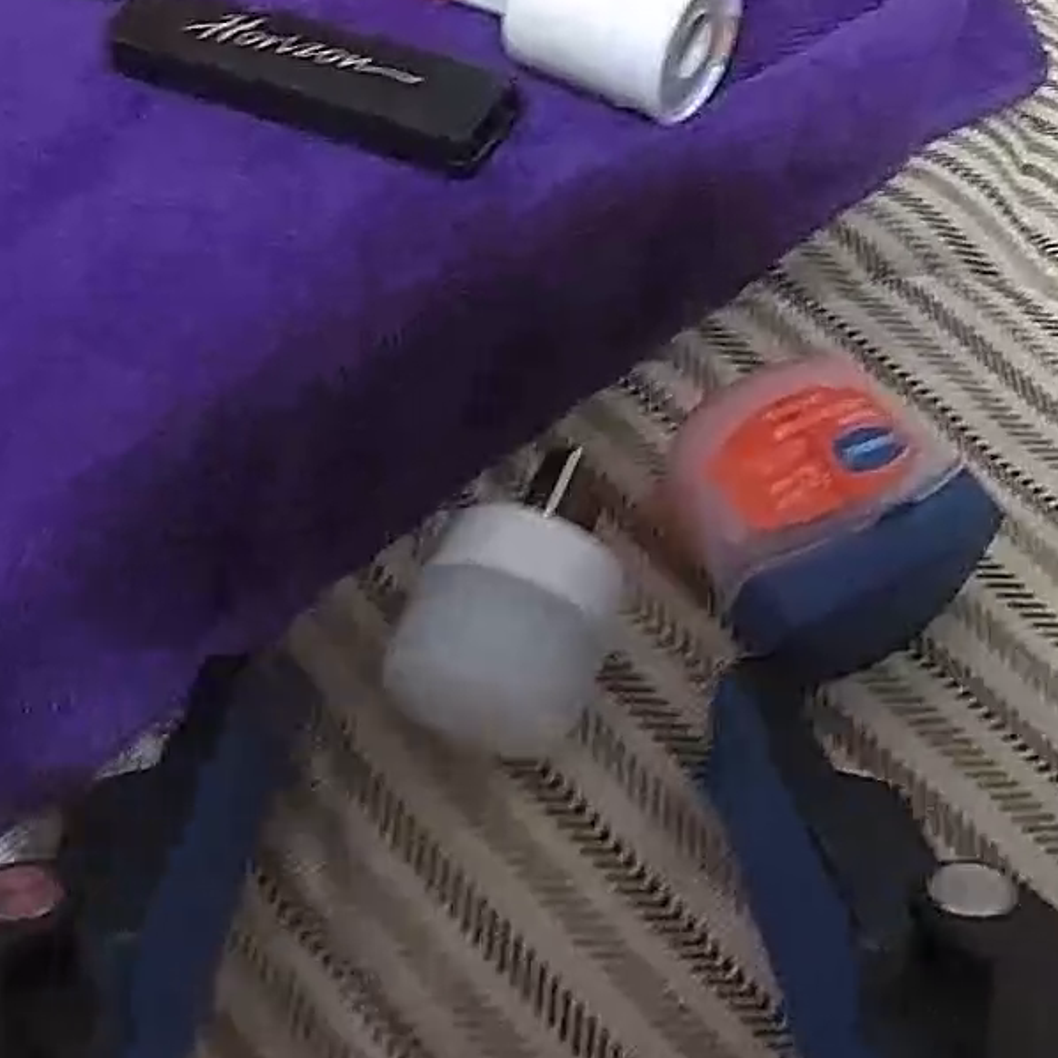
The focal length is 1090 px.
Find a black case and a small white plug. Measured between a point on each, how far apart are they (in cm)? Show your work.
Black case: at (312, 82), depth ≈ 17.7 cm
Small white plug: at (499, 655), depth ≈ 11.1 cm
Gap in the image plane ≈ 8.6 cm
Depth gap = 17.7 − 11.1 = 6.6 cm
Total distance = √(gap in the image plane² + depth gap²) = √(8.6² + 6.6²) = 10.8 cm
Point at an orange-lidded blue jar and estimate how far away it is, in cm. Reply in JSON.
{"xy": [828, 505], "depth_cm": 12.1}
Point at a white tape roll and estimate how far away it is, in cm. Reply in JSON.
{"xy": [621, 16], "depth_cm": 16.4}
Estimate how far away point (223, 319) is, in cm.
15.7
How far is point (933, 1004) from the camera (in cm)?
6.7
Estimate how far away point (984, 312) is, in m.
0.164
